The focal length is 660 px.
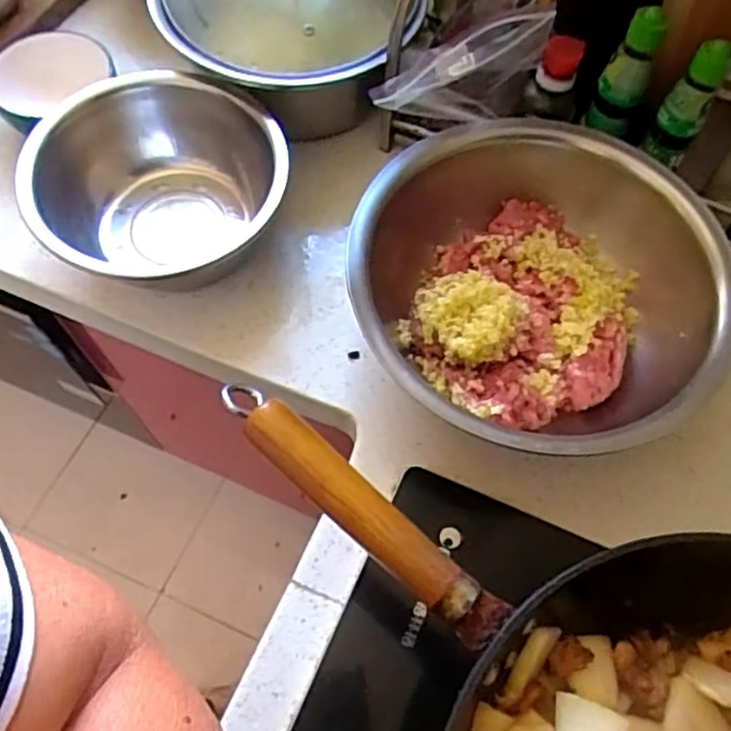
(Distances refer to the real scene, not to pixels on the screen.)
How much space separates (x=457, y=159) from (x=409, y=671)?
1.489ft

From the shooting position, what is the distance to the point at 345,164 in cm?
69.6

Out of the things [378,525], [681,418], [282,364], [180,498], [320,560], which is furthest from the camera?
[180,498]

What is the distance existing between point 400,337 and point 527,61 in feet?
0.846

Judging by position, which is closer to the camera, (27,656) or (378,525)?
(27,656)

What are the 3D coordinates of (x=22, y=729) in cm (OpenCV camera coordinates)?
(-9.7, 10.3, 18.4)

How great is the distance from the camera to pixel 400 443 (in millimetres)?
549

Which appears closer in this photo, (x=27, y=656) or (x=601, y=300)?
(x=27, y=656)

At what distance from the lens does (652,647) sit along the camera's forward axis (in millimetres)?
398

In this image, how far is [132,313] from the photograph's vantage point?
1.937 ft

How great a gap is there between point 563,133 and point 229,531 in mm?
955

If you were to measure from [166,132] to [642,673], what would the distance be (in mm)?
588

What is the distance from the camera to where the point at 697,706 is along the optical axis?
35.1cm

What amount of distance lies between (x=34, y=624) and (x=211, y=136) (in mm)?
520

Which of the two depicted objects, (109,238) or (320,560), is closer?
(320,560)

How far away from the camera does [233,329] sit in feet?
1.940

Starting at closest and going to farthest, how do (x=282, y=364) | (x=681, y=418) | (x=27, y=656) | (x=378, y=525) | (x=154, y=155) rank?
(x=27, y=656)
(x=378, y=525)
(x=681, y=418)
(x=282, y=364)
(x=154, y=155)

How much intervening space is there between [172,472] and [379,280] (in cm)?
75.5

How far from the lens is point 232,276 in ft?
2.035

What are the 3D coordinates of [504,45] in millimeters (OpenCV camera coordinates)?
(110, -252, 524)

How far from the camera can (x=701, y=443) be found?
21.47 inches

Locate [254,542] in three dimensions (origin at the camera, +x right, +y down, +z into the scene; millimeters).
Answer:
(-213, 340, 1250)

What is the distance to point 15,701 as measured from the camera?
18.1cm
